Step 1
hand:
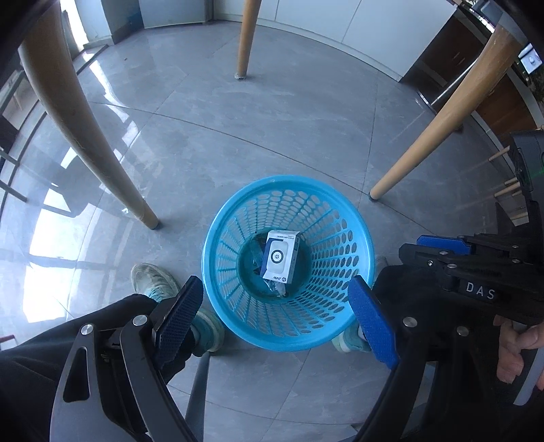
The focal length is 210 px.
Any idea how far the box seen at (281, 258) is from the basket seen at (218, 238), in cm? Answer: Around 21.9 cm
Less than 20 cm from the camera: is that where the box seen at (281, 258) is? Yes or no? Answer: No
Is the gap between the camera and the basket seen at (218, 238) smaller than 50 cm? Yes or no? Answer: Yes
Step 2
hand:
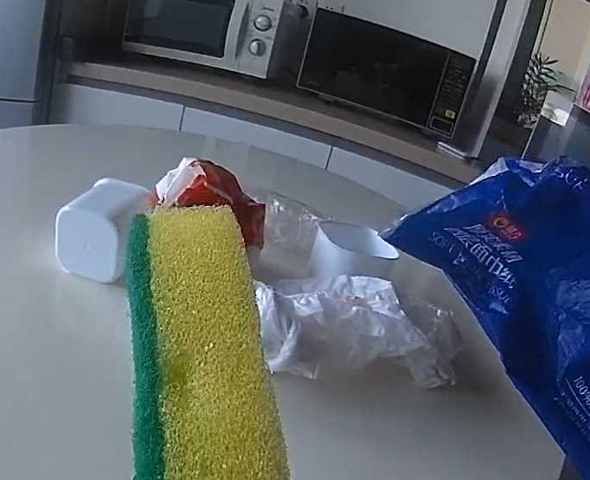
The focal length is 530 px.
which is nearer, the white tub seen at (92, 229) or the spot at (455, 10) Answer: The white tub seen at (92, 229)
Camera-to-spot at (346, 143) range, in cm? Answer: Around 130.9 cm
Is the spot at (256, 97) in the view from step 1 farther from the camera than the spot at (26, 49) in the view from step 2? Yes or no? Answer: No
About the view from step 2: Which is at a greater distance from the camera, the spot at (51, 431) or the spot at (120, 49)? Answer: The spot at (120, 49)
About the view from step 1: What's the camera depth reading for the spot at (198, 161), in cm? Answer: Around 57.0 cm
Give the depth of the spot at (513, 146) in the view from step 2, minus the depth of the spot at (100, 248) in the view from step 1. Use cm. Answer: 119.7 cm
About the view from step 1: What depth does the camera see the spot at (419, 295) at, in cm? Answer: Around 29.5 cm
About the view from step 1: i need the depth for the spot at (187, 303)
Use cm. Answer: Around 9.0 cm
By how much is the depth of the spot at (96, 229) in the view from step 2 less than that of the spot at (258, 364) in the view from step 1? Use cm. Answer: 12.2 cm
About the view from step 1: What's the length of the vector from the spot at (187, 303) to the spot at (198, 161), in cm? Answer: Around 56.1 cm
